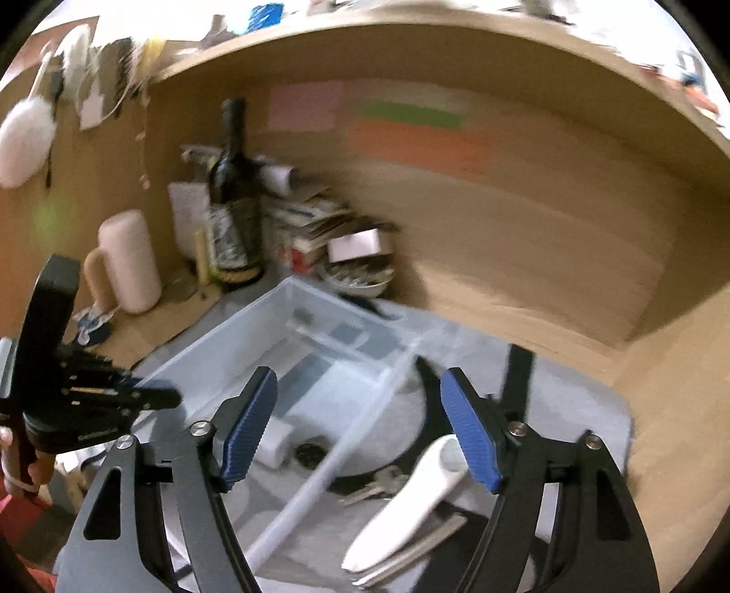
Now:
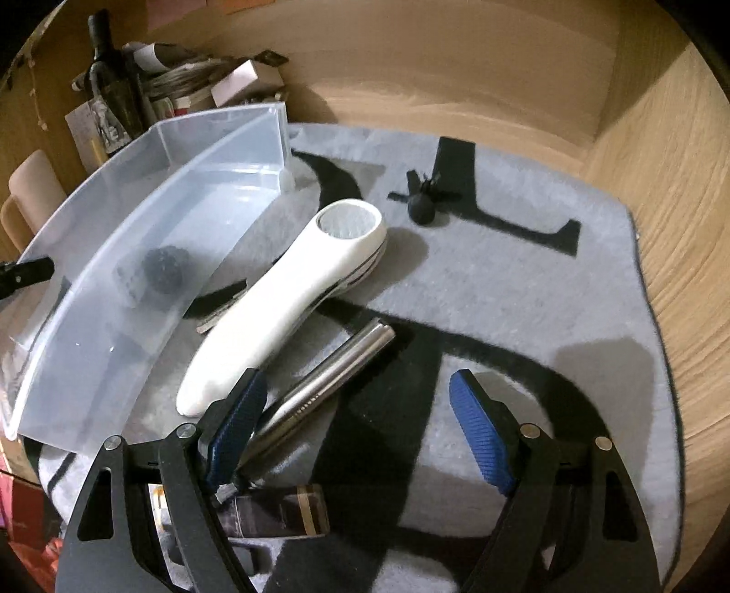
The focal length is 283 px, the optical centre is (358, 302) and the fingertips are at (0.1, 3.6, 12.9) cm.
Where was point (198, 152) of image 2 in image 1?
[323, 326]
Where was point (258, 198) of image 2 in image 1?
[376, 394]
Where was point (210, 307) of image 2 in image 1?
[350, 489]
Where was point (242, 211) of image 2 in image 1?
[363, 404]
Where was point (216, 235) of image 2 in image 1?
[343, 422]
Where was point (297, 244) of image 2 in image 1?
[423, 468]
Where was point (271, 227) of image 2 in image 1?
[389, 429]
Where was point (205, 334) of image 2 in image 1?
[347, 508]
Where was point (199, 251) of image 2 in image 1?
[331, 435]
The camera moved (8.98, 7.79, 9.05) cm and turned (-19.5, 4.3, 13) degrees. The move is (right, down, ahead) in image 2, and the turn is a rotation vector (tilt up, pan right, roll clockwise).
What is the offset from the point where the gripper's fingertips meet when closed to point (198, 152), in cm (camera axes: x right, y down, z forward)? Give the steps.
Same point in image 1: (323, 326)
Lens distortion: too large to triangulate
Depth ≈ 21.2 cm
Right of the camera ≈ -15.4 cm
Down from the camera ≈ -14.6 cm
From the fingertips = (right, down, depth) - fingertips = (-15.4, -14.6, 21.2) - (0.1, 3.6, 12.9) = (-15.5, -18.2, 8.3) cm
Between the fingers? no
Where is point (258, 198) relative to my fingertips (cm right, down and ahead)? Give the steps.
Same point in image 1: (376, 394)
Lens distortion: too large to triangulate
Depth ≈ 20.1 cm
Right of the camera ≈ -7.9 cm
Down from the camera ≈ -8.2 cm
From the fingertips = (right, down, depth) - fingertips = (-7.9, -8.2, 20.1) - (0.1, 3.6, 12.9) = (-8.0, -11.8, 7.2) cm
Between the fingers? no
